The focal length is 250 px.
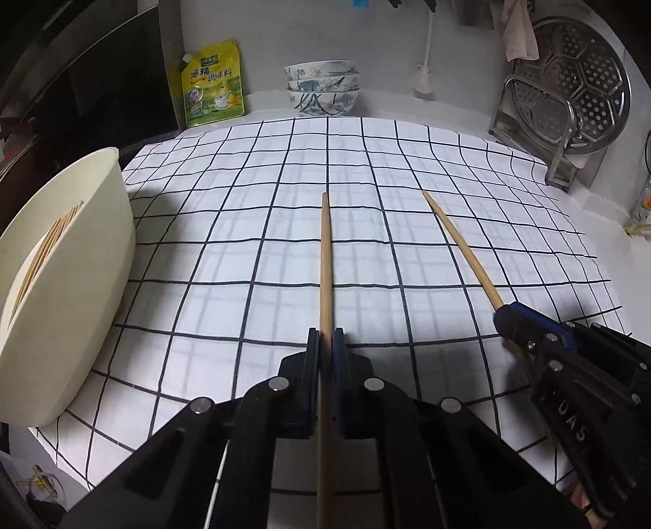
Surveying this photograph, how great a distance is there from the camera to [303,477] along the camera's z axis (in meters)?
0.084

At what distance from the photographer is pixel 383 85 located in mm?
374

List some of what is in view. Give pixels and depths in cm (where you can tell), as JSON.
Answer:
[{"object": "yellow-green seasoning pouch", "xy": [213, 83], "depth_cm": 34.0}, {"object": "cream oval container", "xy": [97, 260]}, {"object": "perforated metal steamer plate", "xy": [569, 85]}, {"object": "black grid", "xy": [252, 228], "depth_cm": 18.4}]

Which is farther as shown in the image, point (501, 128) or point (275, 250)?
point (501, 128)

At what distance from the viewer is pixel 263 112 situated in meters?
0.400

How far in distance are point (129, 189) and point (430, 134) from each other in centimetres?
41.1

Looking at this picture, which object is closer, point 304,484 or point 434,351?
point 304,484

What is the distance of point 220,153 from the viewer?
269 millimetres

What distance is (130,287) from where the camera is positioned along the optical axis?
0.484 ft

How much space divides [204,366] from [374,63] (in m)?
0.523

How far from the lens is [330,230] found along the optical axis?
18.2 cm

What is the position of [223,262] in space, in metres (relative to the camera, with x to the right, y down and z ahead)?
(-0.071, -0.007, 0.163)

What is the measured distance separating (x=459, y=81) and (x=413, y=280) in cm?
49.3

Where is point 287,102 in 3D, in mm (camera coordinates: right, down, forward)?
(-74, -331, 400)

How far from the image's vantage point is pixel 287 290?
149 mm

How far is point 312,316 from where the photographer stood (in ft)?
0.455

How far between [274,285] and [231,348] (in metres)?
0.047
